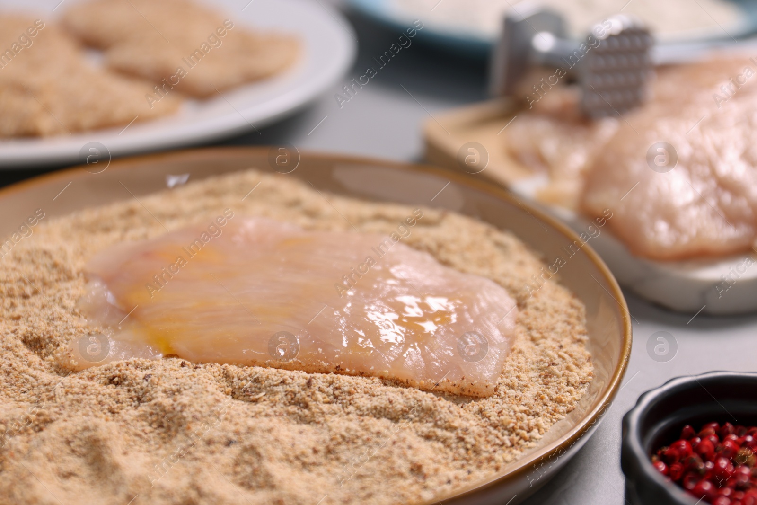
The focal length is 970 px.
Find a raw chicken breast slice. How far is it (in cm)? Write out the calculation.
Location: (301, 306)
Endpoints: (89, 285), (513, 327)
Size in the image = √((513 − 89)² + (327 − 285)²) = 426 px
Actual size ≈ 13.3 cm
Distance from the camera = focal length × actual size ÷ size in the image = 970 × 13.3 ÷ 426 = 30.3 cm
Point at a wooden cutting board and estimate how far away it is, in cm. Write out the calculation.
Location: (475, 141)
Endpoints: (423, 126), (532, 171)
Size in the image = √((532 − 423)² + (171 − 126)²) = 118 px
Actual size ≈ 5.3 cm
Distance from the camera = focal length × actual size ÷ size in the image = 970 × 5.3 ÷ 118 = 43.6 cm
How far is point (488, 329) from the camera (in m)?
0.300
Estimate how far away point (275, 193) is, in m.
0.363
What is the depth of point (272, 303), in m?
0.301
